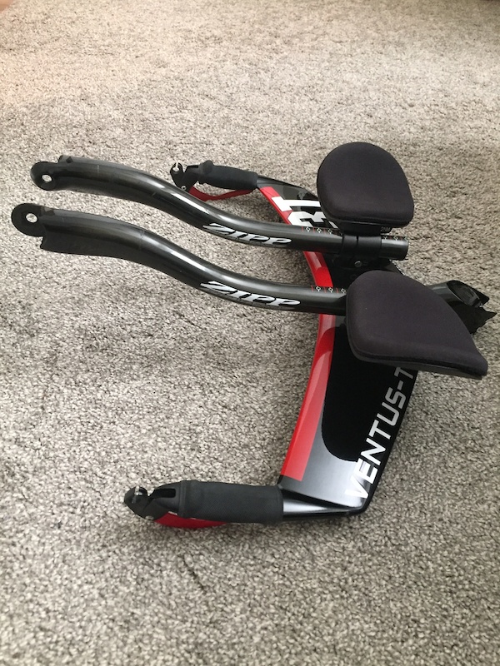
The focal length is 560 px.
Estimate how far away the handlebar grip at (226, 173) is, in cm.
65.3
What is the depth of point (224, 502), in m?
0.363
